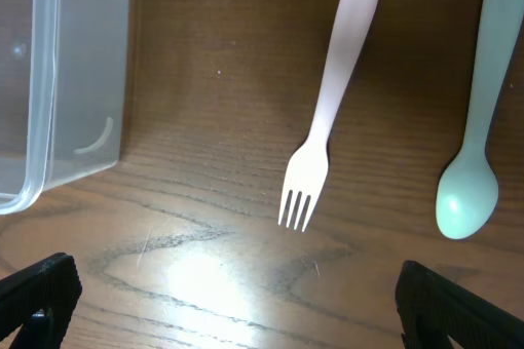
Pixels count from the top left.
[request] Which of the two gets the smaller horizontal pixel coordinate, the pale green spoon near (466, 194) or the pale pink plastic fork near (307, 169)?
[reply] the pale pink plastic fork
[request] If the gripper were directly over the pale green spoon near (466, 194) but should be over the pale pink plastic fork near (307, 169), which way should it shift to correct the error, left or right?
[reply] left
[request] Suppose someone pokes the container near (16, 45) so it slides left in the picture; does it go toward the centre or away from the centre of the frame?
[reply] away from the centre
